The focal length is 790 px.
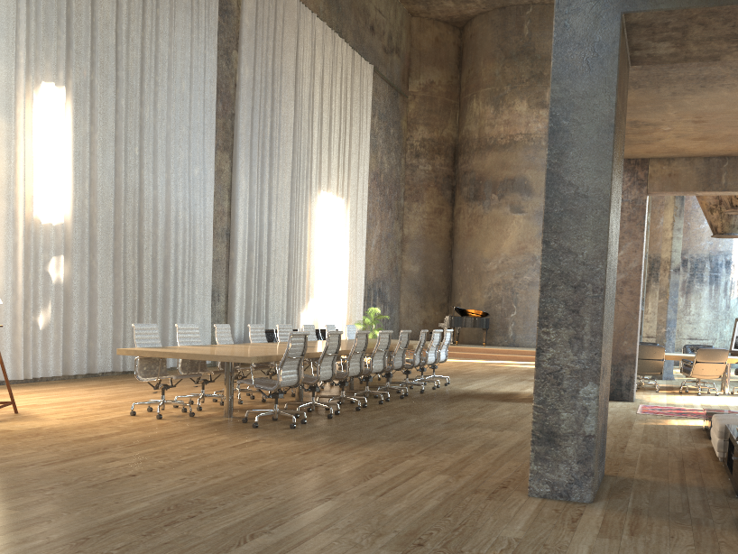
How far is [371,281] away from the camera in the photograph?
83.8ft

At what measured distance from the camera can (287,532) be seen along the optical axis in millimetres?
4288

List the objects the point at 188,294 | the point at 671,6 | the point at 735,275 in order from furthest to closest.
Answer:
the point at 735,275, the point at 188,294, the point at 671,6

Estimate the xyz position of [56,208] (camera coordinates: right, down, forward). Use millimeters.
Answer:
(-4708, -998, 12404)

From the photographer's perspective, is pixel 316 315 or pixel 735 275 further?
pixel 735 275

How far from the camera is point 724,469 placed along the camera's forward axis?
6.68 m

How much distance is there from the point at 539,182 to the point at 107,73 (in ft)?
53.9

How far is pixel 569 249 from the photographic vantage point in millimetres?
5397

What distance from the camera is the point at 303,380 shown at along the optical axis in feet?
30.1

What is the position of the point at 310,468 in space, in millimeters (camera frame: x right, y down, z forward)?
(-460, 1504, 6129)

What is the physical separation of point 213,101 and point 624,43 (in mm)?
12007

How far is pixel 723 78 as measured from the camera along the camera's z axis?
27.9 feet

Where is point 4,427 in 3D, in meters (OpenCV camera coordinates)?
(-3.52, 1.46, 7.70)

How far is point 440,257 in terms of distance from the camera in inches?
1139

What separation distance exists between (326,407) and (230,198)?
9176 millimetres

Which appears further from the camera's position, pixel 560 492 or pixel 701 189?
pixel 701 189

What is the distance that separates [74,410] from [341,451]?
150 inches

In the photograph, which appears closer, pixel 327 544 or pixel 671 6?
pixel 327 544

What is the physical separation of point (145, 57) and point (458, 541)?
12282mm

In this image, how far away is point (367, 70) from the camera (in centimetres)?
2439

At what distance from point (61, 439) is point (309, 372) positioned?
9.29m

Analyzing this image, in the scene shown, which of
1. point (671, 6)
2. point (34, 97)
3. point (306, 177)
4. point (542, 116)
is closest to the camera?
point (671, 6)

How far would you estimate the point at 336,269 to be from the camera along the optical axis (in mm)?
22420
